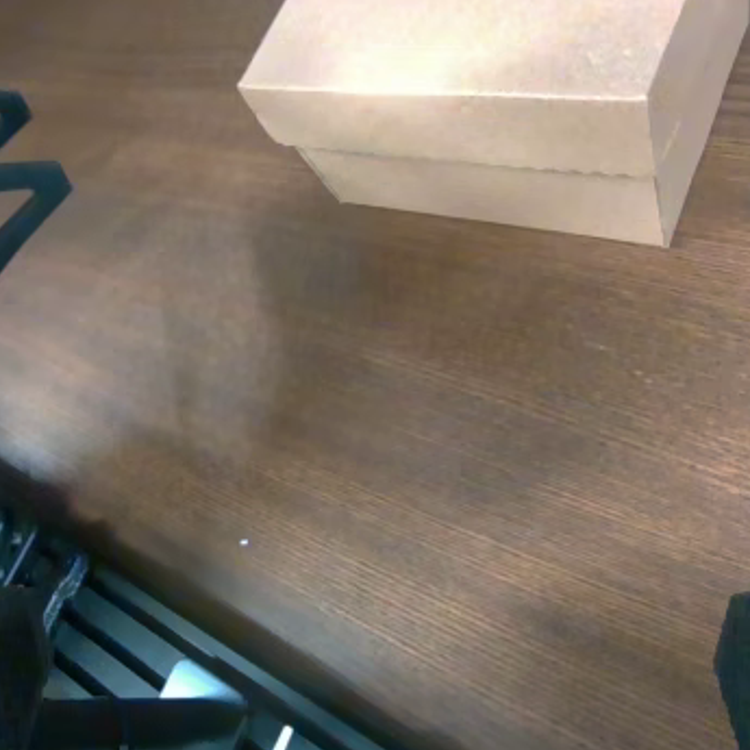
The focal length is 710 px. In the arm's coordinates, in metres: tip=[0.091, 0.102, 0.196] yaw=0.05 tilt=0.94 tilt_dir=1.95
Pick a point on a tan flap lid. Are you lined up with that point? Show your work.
Tan flap lid: at (509, 70)
Going straight down, the gripper lands at: (610, 668)
Error right in the image ≈ 0.003 m
Error up in the image ≈ 0.208 m
Image right, in the arm's axes = (cos(yaw), sin(yaw)) = (cos(0.05), sin(0.05)) = (0.999, 0.050)
Image up, in the arm's axes = (-sin(yaw), cos(yaw)) = (-0.050, 0.999)
Move = error right × image right + error up × image up = 0.003 × (0.999, 0.050) + 0.208 × (-0.050, 0.999) = (-0.007, 0.208) m
New position = tip + move = (0.091, 0.102) + (-0.007, 0.208) = (0.084, 0.310) m
Length of the move = √((-0.007)² + 0.208²) = 0.208 m
Lined up (within 0.02 m)? 0.208 ≥ 0.02, so no
